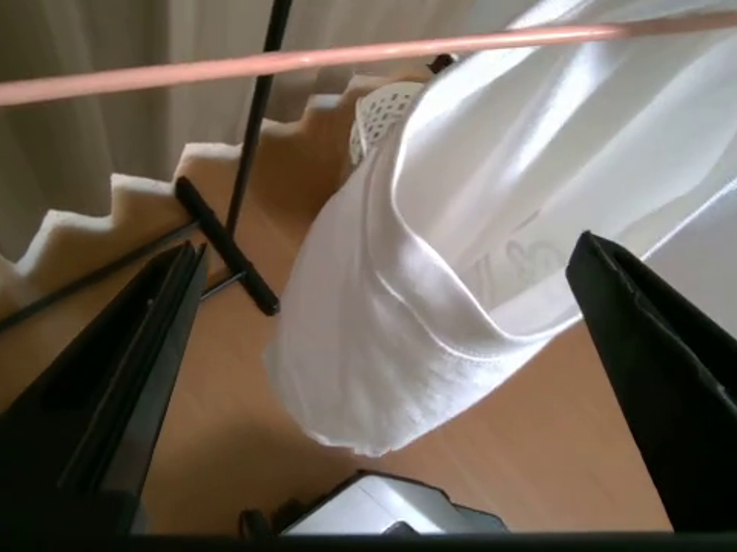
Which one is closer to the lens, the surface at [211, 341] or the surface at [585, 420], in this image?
surface at [211, 341]
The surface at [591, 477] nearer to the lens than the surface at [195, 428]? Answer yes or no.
No
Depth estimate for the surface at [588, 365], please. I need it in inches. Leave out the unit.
57.6
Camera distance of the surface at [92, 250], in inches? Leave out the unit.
42.3
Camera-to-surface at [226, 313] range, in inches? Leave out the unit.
44.8
